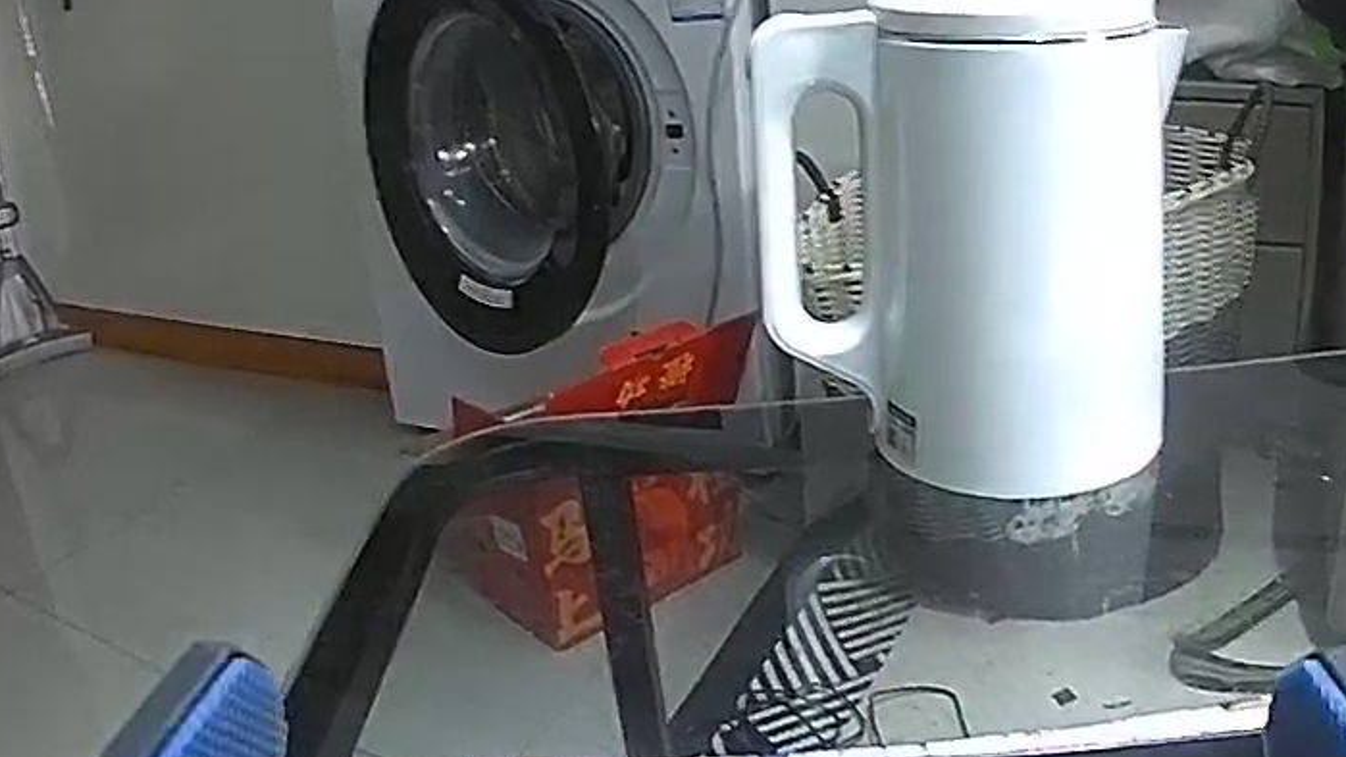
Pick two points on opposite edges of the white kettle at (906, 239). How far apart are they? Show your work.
True size ≈ 18.5 cm
Endpoints: (759, 239), (1162, 239)
Size in the image = 1162 - 759 = 403 px
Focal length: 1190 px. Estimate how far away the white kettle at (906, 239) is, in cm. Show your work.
Depth = focal length × true size / size in the image = 1190 × 18.5 / 403 = 54.6 cm
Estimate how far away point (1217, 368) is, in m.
0.64
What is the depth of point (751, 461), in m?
0.58
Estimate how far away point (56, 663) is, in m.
1.13
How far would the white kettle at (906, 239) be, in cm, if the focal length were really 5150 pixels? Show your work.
Depth = focal length × true size / size in the image = 5150 × 18.5 / 403 = 236.4 cm
